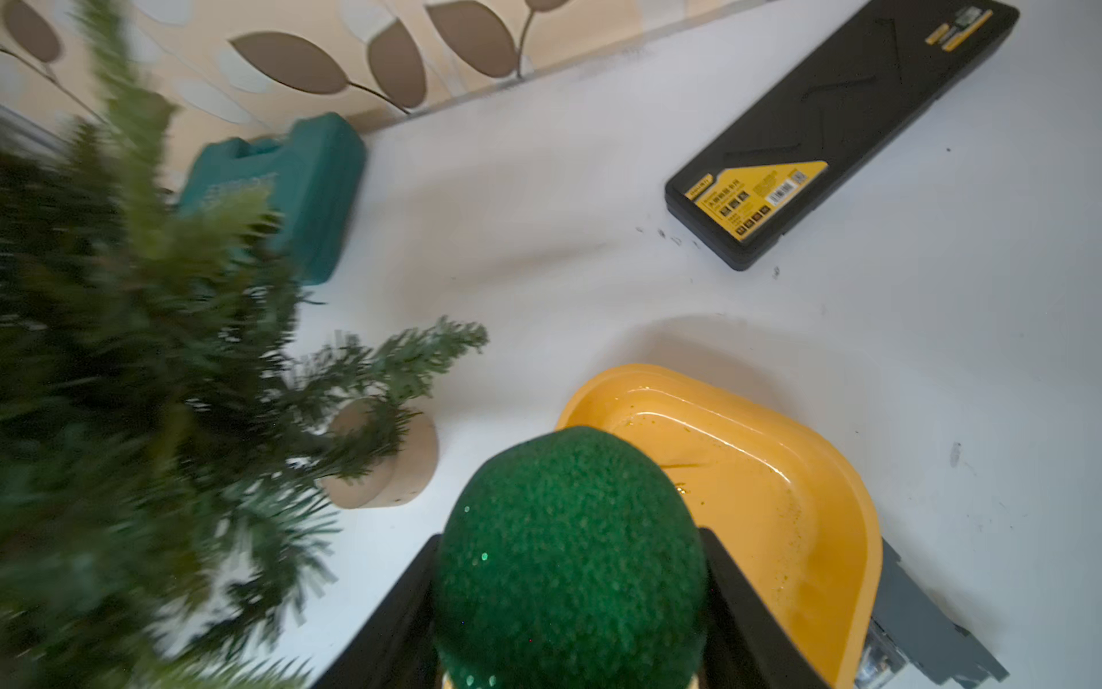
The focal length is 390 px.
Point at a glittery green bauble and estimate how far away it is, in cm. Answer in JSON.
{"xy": [571, 582], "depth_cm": 6.7}
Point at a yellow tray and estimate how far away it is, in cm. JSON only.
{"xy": [767, 484], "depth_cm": 24.4}
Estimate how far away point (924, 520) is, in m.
0.220
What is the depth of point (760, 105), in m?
0.297
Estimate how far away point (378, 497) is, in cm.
28.4
